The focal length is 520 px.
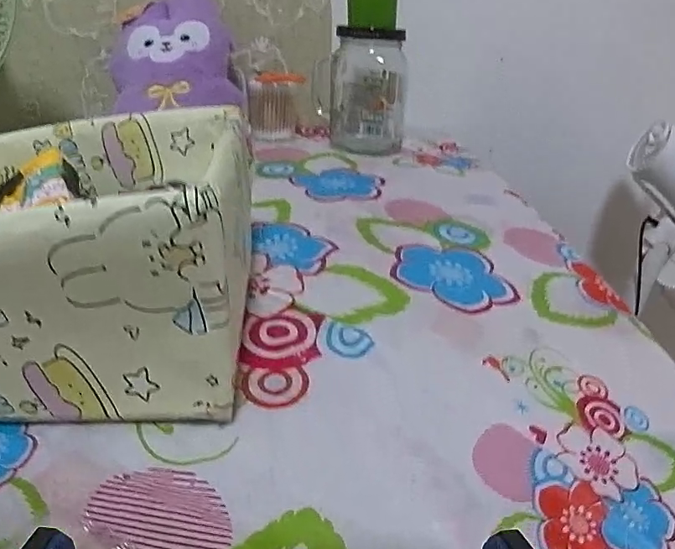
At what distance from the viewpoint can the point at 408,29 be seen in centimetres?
61.3

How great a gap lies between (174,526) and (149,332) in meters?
0.068

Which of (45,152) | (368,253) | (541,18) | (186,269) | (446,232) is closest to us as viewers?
(186,269)

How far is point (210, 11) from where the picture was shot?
53.8 cm

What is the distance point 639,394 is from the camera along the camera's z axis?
0.759ft

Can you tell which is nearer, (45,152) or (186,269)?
(186,269)

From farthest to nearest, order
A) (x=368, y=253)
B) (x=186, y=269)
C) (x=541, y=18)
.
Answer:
(x=541, y=18) > (x=368, y=253) > (x=186, y=269)

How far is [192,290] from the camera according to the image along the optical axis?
0.163m

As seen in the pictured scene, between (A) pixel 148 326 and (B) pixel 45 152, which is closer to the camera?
(A) pixel 148 326

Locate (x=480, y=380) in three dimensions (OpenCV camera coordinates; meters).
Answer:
(0.067, 0.047, 0.231)

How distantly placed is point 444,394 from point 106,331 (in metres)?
0.143

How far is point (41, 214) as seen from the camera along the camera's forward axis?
142 millimetres

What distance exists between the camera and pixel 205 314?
0.169 metres

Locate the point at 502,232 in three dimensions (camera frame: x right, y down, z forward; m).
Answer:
(0.128, -0.037, 0.389)

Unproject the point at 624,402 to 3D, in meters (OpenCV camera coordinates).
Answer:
(0.145, 0.055, 0.225)

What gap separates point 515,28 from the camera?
0.618 meters

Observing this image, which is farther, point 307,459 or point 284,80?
point 284,80

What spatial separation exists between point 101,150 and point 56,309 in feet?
0.486

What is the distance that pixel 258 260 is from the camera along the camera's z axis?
31.9 cm

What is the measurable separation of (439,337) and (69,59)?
58.9 centimetres

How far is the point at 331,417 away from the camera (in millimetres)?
204

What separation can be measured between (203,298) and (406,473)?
0.319 feet

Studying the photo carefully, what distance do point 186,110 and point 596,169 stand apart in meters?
0.668
